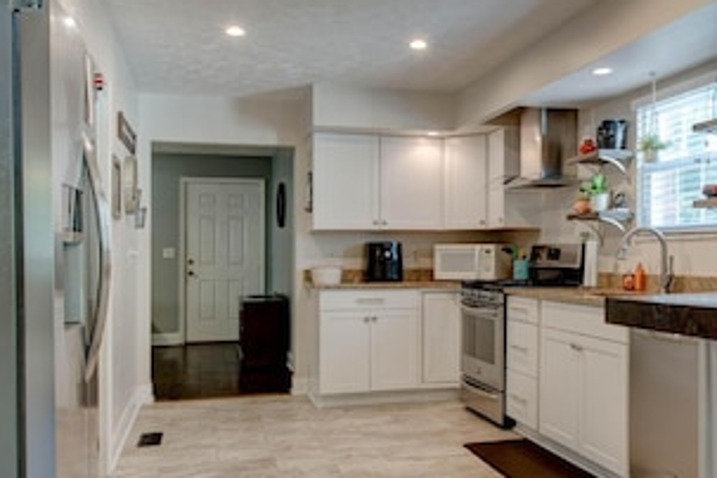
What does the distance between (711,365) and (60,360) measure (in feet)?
5.12

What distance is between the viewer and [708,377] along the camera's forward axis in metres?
1.64

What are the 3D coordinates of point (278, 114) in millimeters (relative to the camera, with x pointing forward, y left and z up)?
(7395, 629, 1007)

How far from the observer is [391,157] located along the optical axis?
6.82 meters

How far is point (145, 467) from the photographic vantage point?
15.3ft

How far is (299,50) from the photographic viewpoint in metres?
5.67

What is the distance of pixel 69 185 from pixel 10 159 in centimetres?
20

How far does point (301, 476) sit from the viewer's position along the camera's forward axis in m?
4.36

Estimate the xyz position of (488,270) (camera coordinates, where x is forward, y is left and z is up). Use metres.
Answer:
(6.64, -1.03, -0.25)

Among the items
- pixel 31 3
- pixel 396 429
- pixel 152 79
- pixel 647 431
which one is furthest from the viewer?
pixel 152 79

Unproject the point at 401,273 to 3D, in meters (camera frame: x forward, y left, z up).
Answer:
(6.88, -0.35, -0.28)

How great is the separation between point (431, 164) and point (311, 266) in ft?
4.19

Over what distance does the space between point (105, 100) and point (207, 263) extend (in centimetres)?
644

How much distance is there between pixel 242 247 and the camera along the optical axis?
11019mm

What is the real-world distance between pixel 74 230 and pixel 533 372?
319cm

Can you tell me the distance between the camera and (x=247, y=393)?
707cm

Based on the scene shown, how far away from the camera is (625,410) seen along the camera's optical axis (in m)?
3.74

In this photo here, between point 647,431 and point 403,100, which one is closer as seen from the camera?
point 647,431

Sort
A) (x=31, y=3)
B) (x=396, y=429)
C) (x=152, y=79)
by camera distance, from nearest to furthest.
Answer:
1. (x=31, y=3)
2. (x=396, y=429)
3. (x=152, y=79)

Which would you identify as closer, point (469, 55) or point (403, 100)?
point (469, 55)

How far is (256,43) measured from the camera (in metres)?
5.54

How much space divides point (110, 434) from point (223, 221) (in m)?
6.39

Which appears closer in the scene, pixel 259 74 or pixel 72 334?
pixel 72 334
